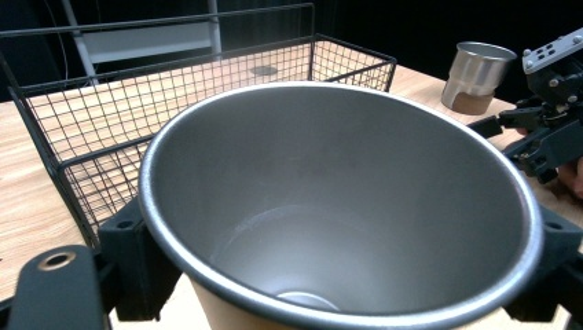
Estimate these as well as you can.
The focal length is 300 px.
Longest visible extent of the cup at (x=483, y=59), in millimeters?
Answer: 110 mm.
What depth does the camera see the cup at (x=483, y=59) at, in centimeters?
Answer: 39.7 cm.
